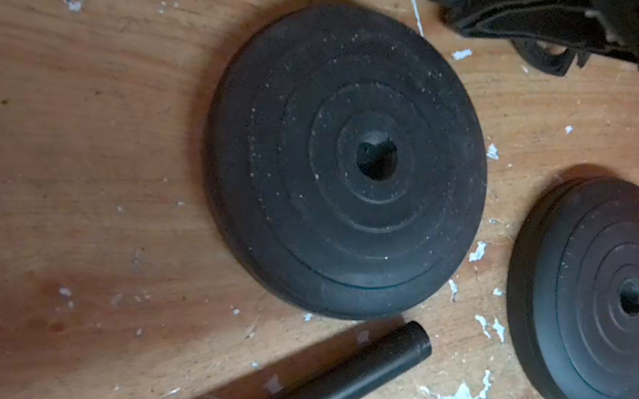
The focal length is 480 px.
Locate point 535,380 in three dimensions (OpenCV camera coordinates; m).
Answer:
(0.102, 0.079, 0.205)

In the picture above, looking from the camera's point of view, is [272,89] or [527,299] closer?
[272,89]

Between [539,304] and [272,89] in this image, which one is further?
[539,304]

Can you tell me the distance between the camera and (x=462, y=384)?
199mm

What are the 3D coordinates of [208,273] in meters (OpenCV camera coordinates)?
(-0.037, 0.025, 0.176)

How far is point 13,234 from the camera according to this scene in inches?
6.41

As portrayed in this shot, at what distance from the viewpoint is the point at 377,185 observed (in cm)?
17.4

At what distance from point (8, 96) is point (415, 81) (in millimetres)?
132

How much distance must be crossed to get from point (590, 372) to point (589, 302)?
30 mm

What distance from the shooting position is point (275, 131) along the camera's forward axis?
0.168 metres

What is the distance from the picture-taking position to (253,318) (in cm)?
17.8

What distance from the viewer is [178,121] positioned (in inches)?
7.12

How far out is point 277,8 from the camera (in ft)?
0.648

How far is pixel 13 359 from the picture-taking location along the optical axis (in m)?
0.158

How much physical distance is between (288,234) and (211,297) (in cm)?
3.6

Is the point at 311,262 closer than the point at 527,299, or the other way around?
the point at 311,262

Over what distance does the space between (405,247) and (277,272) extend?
0.047m

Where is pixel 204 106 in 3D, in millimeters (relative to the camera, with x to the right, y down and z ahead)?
(-38, -30, 184)

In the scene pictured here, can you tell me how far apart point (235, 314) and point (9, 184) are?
76 millimetres

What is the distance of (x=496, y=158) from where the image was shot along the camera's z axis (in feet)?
0.720

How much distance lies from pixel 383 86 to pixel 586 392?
158mm
